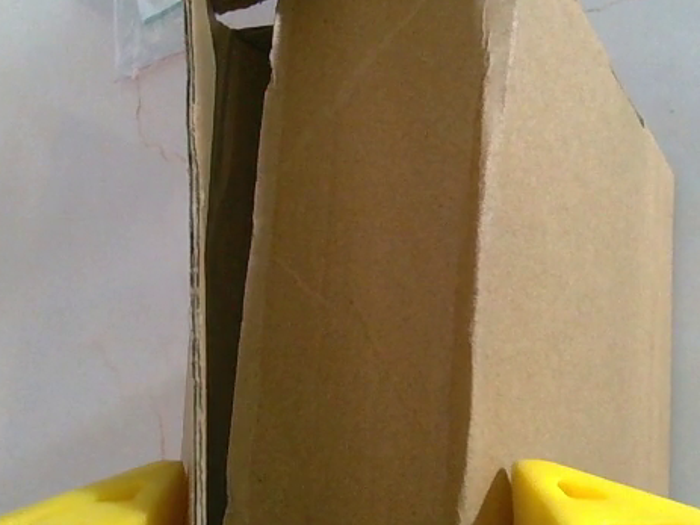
1. Is the surface at x=333, y=448 located more distant from the camera compared to the surface at x=100, y=460? Reply YES or NO.
NO
2. Where along the depth axis is the surface at x=171, y=519, counting from the camera in centimeters?
7.9 cm
3. Estimate the distance between the camera and the surface at x=365, y=217. In centimeters, please.
9.5 cm
4. The surface at x=673, y=316 is how far from the camera in centimeters?
21.0 cm
5. Find the depth of the surface at x=537, y=211. In centimeters, please.
10.2 cm
6. What's the camera depth reading for the surface at x=510, y=415 in centimeters?
9.1 cm
